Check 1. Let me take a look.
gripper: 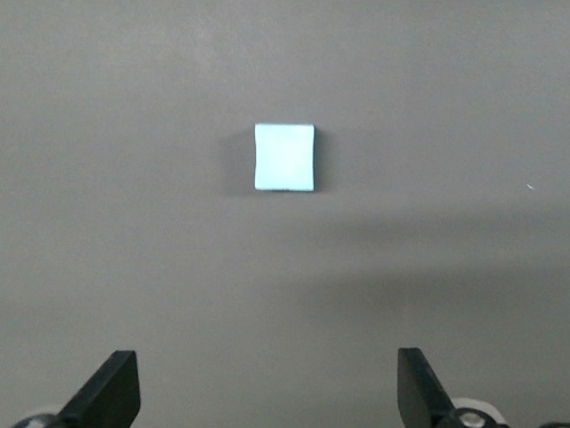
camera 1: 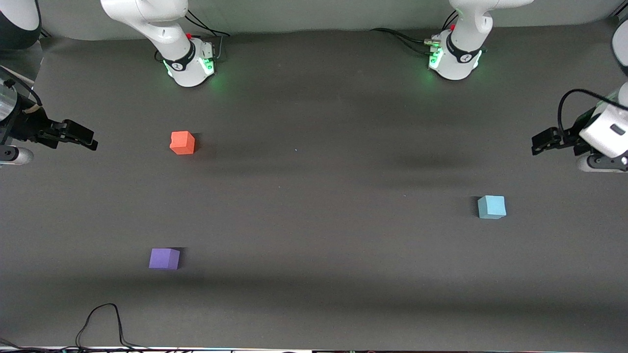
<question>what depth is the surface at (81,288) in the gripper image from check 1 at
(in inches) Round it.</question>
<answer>21 inches</answer>
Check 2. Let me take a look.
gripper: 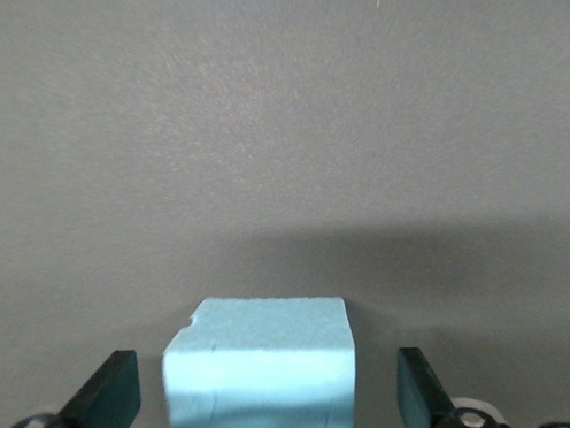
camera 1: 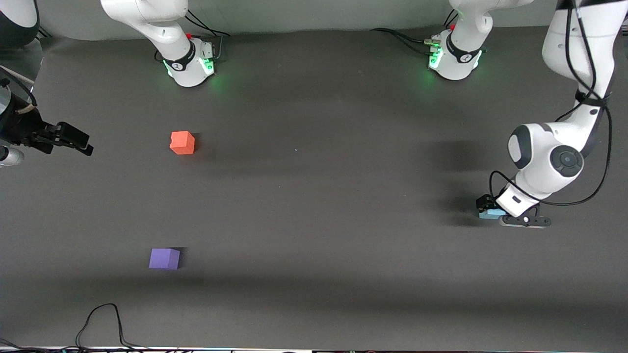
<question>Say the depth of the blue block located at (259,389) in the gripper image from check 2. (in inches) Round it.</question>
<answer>5 inches</answer>
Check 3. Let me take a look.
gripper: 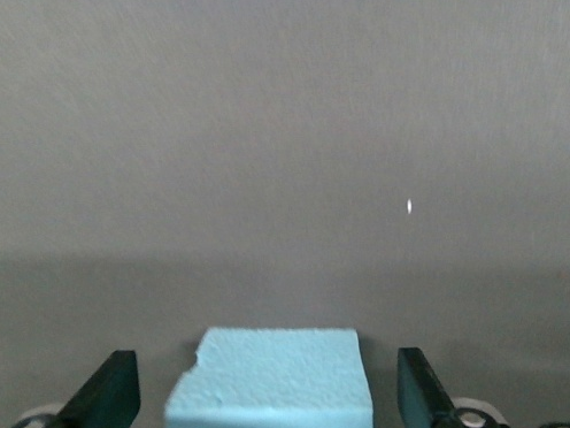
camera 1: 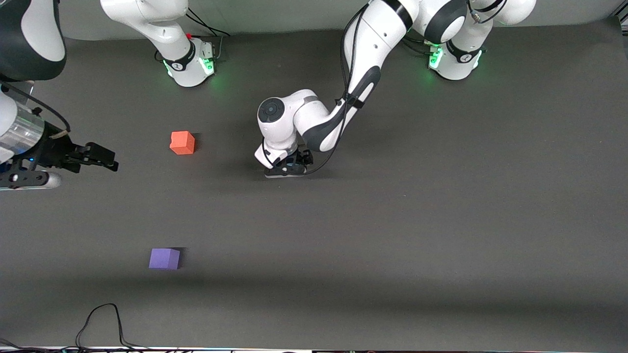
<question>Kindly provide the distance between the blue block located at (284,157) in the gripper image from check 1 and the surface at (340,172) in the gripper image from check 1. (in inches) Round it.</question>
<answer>3 inches</answer>
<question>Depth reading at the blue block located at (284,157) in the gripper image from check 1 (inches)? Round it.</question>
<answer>18 inches</answer>
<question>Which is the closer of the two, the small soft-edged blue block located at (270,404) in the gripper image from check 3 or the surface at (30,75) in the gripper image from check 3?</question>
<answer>the small soft-edged blue block located at (270,404) in the gripper image from check 3</answer>
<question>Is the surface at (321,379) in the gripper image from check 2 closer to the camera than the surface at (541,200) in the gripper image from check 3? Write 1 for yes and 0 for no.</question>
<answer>1</answer>
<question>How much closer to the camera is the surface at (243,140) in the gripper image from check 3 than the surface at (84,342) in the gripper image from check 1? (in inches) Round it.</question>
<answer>15 inches</answer>
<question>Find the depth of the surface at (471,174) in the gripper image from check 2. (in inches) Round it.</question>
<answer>7 inches</answer>
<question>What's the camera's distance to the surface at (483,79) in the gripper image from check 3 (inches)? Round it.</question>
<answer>6 inches</answer>
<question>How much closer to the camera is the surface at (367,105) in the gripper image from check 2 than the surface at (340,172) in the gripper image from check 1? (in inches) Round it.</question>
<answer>12 inches</answer>
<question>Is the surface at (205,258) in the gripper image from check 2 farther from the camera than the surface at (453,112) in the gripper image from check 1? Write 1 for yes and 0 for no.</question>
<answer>0</answer>
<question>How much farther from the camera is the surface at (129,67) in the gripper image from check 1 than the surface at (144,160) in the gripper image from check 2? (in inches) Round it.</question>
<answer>12 inches</answer>
